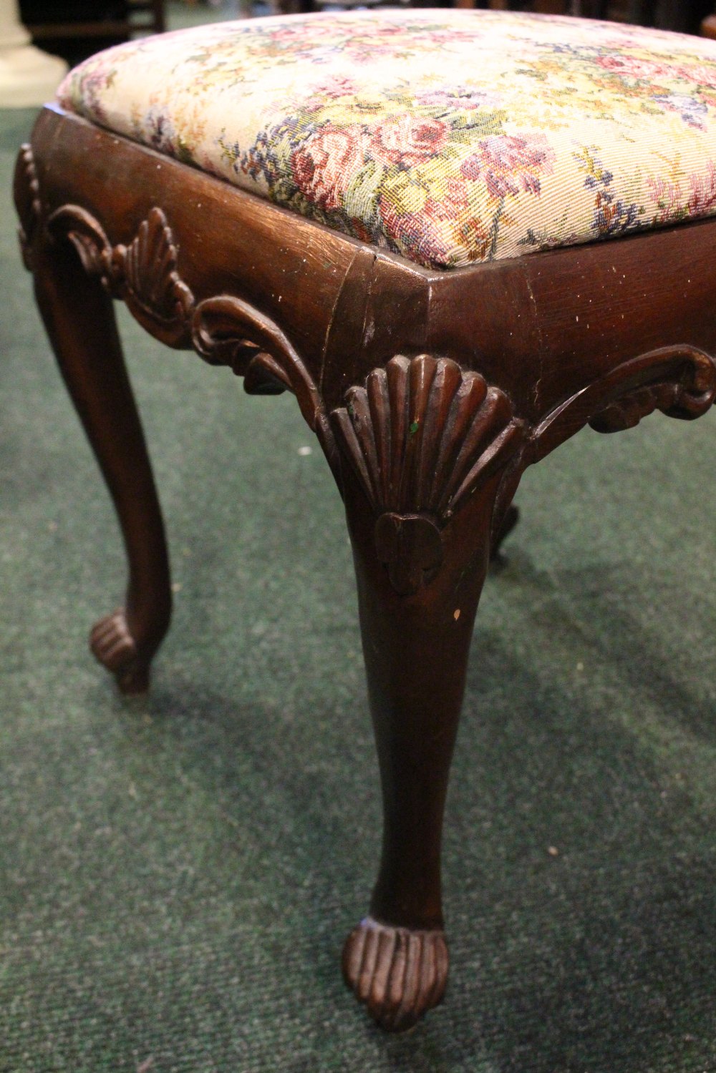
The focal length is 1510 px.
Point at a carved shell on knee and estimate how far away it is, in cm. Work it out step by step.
Pixel: (422, 453)
Opposite edges: (396, 588), (441, 358)
Size in pixels = √((441 - 396)² + (588 - 358)²) = 234 px
Actual size ≈ 10.5 cm
Distance from the camera = focal length · actual size / size in pixels = 1510 · 10.5 / 234 = 67.8 cm
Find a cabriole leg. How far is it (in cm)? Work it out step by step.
Pixel: (419, 633)
Opposite edges: (397, 1030), (434, 360)
Size in pixels = √((434 - 397)² + (1030 - 360)²) = 671 px
Actual size ≈ 31.9 cm
Distance from the camera = focal length · actual size / size in pixels = 1510 · 31.9 / 671 = 71.8 cm
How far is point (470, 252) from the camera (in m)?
0.667
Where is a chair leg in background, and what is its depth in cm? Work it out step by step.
Pixel: (116, 457)
Opposite edges: (68, 245), (145, 689)
Size in pixels = √((145 - 68)² + (689 - 245)²) = 451 px
Actual size ≈ 30.8 cm
Distance from the camera = focal length · actual size / size in pixels = 1510 · 30.8 / 451 = 103.1 cm
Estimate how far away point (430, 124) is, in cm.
70.1
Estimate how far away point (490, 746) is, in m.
1.093
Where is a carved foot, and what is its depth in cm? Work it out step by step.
Pixel: (395, 971)
Opposite edges: (356, 928), (429, 1008)
Size in pixels = √((429 - 356)² + (1008 - 928)²) = 108 px
Actual size ≈ 6.3 cm
Distance from the camera = focal length · actual size / size in pixels = 1510 · 6.3 / 108 = 88.1 cm
